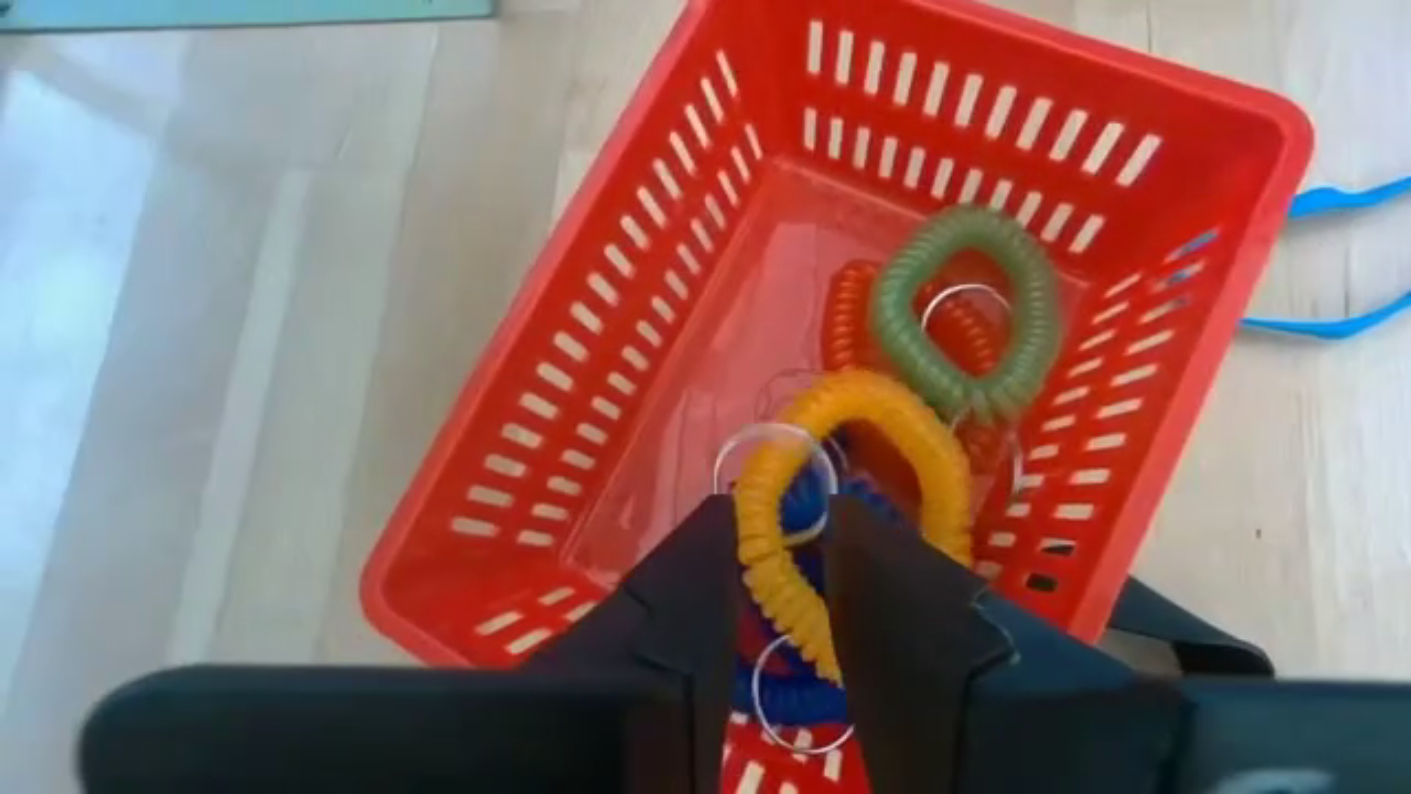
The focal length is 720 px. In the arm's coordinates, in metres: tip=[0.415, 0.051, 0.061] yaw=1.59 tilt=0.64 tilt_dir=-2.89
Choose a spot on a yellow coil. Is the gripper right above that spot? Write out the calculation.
Yellow coil: at (854, 395)
Spot straight below the gripper: (788, 539)
Error right in the picture ≈ 0.014 m
Error up in the picture ≈ 0.027 m
Picture right, in the arm's axes = (cos(yaw), sin(yaw)) = (cos(1.59), sin(1.59)) = (-0.019, 1.000)
Picture up, in the arm's axes = (-sin(yaw), cos(yaw)) = (-1.000, -0.019)
Move = error right × picture right + error up × picture up = 0.014 × (-0.019, 1.000) + 0.027 × (-1.000, -0.019) = (-0.027, 0.013) m
New position = tip + move = (0.415, 0.051) + (-0.027, 0.013) = (0.388, 0.064) m
Length of the move = √((-0.027)² + 0.013²) = 0.030 m
Lined up (within 0.02 m)? 0.030 ≥ 0.02, so no
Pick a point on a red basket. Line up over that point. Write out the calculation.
Red basket: at (830, 117)
Spot straight below the gripper: (788, 539)
Error right in the picture ≈ 0.012 m
Error up in the picture ≈ 0.101 m
Picture right, in the arm's axes = (cos(yaw), sin(yaw)) = (cos(1.59), sin(1.59)) = (-0.019, 1.000)
Picture up, in the arm's axes = (-sin(yaw), cos(yaw)) = (-1.000, -0.019)
Move = error right × picture right + error up × picture up = 0.012 × (-0.019, 1.000) + 0.101 × (-1.000, -0.019) = (-0.101, 0.010) m
New position = tip + move = (0.415, 0.051) + (-0.101, 0.010) = (0.314, 0.061) m
Length of the move = √((-0.101)² + 0.010²) = 0.101 m
Lined up before moving (within 0.02 m)? 0.101 ≥ 0.02, so no
